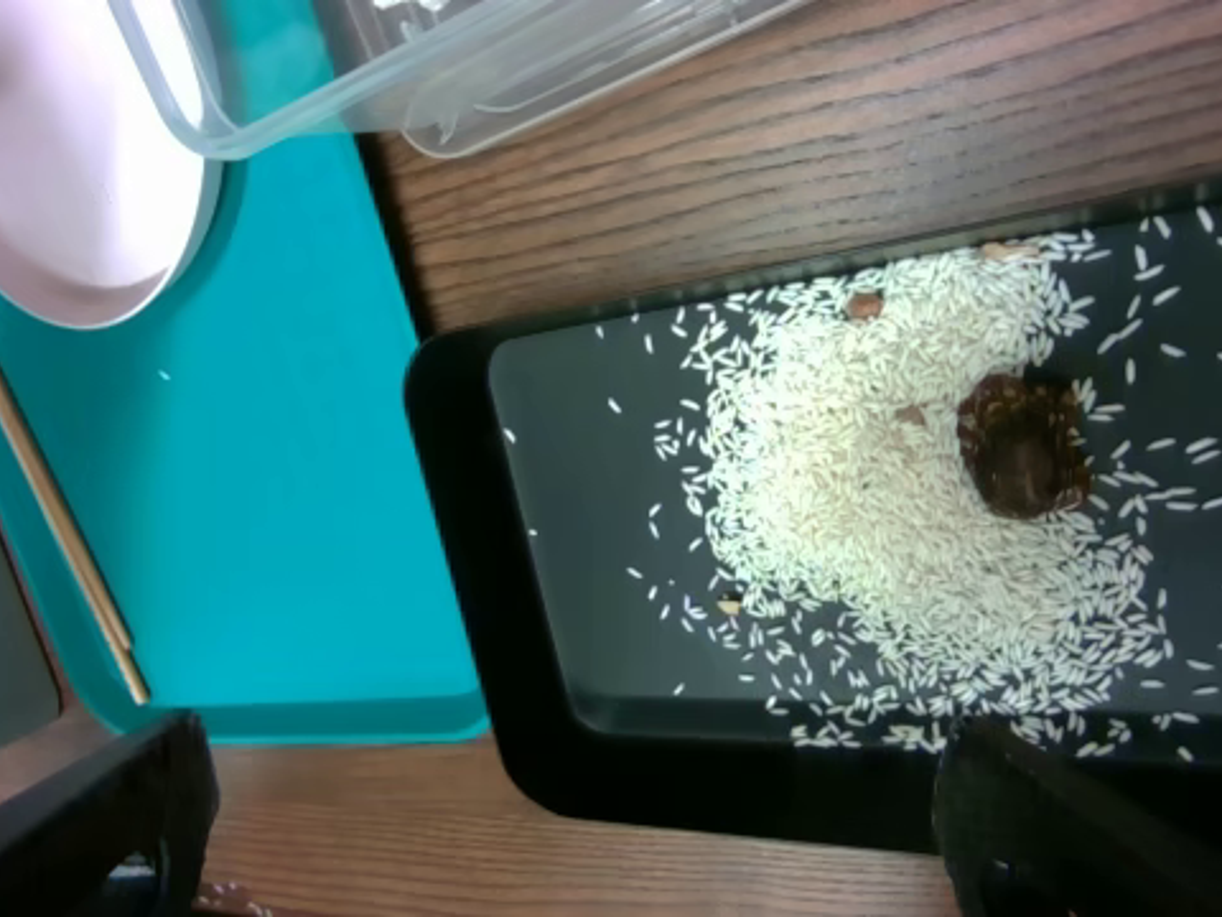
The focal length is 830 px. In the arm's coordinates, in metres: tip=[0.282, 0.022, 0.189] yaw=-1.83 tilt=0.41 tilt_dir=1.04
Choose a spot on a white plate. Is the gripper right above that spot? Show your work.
White plate: pixel (72, 192)
Spot straight below the gripper: (808, 389)
Offset right in the image ≈ -0.326 m
Offset up in the image ≈ 0.058 m
Image right, in the arm's axes = (cos(yaw), sin(yaw)) = (cos(-1.83), sin(-1.83)) = (-0.256, -0.967)
Image up, in the arm's axes = (-sin(yaw), cos(yaw)) = (0.967, -0.256)
Move = offset right × image right + offset up × image up = -0.326 × (-0.256, -0.967) + 0.058 × (0.967, -0.256) = (0.140, 0.300) m
New position = tip + move = (0.282, 0.022) + (0.140, 0.300) = (0.422, 0.322) m
Distance to move = √(0.140² + 0.300²) = 0.331 m
Lined up (within 0.02 m)? 0.331 ≥ 0.02, so no
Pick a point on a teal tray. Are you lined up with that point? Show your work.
Teal tray: pixel (235, 469)
Spot straight below the gripper: (808, 389)
Offset right in the image ≈ -0.255 m
Offset up in the image ≈ -0.065 m
Image right, in the arm's axes = (cos(yaw), sin(yaw)) = (cos(-1.83), sin(-1.83)) = (-0.256, -0.967)
Image up, in the arm's axes = (-sin(yaw), cos(yaw)) = (0.967, -0.256)
Move = offset right × image right + offset up × image up = -0.255 × (-0.256, -0.967) + (-0.065) × (0.967, -0.256) = (0.002, 0.263) m
New position = tip + move = (0.282, 0.022) + (0.002, 0.263) = (0.284, 0.285) m
Distance to move = √(0.002² + 0.263²) = 0.263 m
Lined up (within 0.02 m)? 0.263 ≥ 0.02, so no
